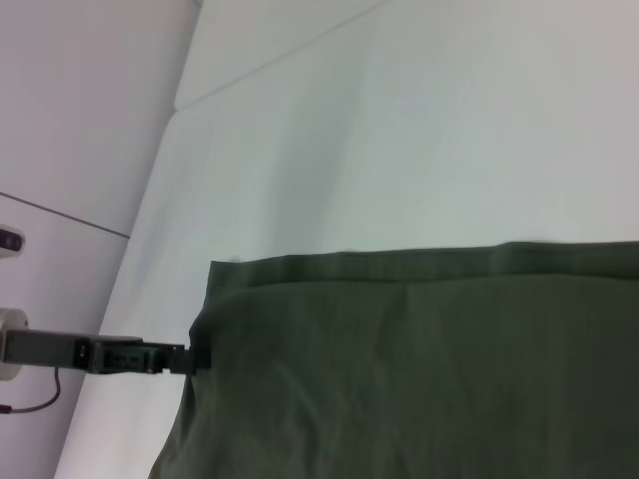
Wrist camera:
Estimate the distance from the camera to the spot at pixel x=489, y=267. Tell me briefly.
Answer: Looks like 34.0 cm.
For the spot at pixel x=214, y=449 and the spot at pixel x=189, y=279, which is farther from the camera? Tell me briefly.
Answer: I'd go with the spot at pixel x=189, y=279.
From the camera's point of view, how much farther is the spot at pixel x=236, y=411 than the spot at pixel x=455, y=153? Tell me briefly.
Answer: It's 9.1 cm deeper.
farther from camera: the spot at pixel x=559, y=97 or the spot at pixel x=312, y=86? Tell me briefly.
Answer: The spot at pixel x=312, y=86, I'd say.
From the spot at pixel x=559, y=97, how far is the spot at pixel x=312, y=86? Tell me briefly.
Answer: About 29.0 cm, straight-line.
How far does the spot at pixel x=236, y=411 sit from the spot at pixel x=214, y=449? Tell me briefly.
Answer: ~3.9 cm
